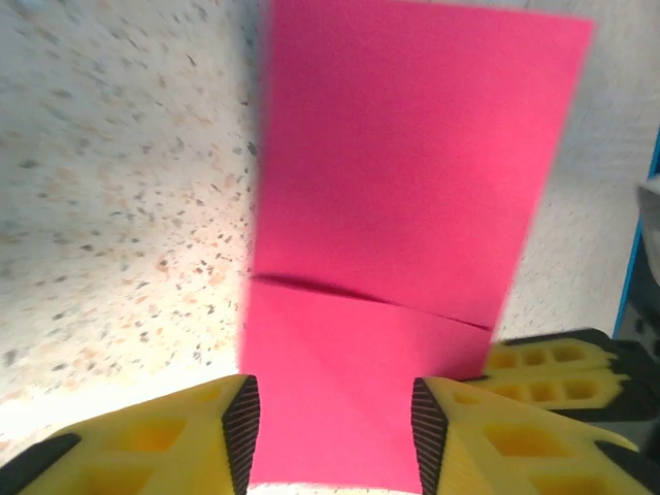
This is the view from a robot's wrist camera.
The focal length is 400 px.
jaw tip to the pink paper near column 335, row 360 distance:
68 millimeters
